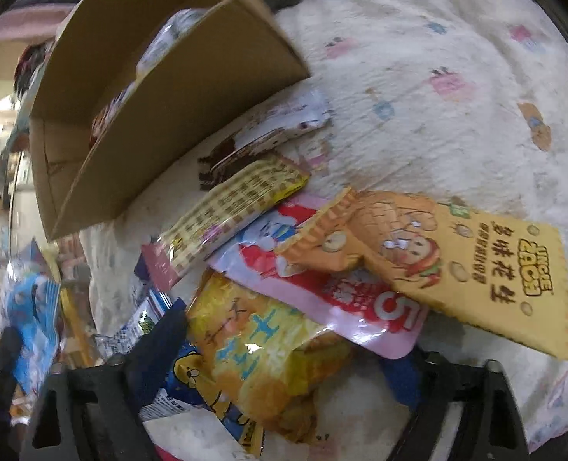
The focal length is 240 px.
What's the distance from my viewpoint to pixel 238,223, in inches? ~4.4 inches
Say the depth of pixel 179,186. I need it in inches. ~6.7 inches
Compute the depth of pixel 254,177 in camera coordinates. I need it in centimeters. ~12.0 centimeters
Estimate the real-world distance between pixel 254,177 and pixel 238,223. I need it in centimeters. ~2.6 centimeters
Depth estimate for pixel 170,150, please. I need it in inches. ~5.9 inches
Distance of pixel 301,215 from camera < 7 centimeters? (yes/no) no
